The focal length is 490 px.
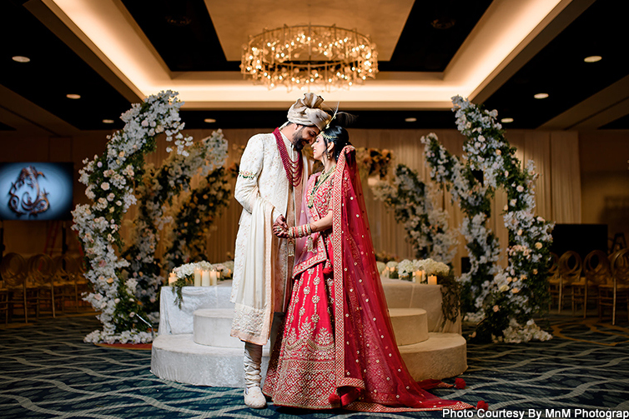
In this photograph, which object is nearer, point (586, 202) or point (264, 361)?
point (264, 361)

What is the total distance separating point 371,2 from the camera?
6.17 metres

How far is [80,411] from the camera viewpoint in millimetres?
2995

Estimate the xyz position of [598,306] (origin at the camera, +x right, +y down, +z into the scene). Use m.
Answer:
(4.06, 1.39, 6.95)

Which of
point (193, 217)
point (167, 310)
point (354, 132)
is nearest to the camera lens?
point (167, 310)

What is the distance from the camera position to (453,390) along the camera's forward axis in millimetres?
3360

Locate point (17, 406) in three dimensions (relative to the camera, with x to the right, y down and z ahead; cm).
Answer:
(-189, 125, 313)

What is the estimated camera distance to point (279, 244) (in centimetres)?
316

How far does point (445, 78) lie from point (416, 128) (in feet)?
7.30

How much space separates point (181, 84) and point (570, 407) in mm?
8477

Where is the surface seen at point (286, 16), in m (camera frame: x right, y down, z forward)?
(-0.38, -2.62, 6.61)

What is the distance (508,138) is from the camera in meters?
11.3

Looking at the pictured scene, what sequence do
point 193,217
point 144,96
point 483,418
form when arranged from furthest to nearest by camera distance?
point 144,96 → point 193,217 → point 483,418

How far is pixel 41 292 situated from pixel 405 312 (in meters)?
7.54

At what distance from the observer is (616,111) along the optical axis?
30.5 feet

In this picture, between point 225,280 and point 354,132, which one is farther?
point 354,132

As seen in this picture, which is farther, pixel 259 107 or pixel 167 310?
pixel 259 107

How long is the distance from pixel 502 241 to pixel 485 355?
7379 mm

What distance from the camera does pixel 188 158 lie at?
6.47m

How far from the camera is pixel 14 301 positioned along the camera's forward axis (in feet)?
22.5

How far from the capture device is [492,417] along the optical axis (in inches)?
110

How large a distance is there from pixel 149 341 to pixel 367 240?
3.29m

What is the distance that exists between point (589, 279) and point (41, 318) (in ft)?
26.6
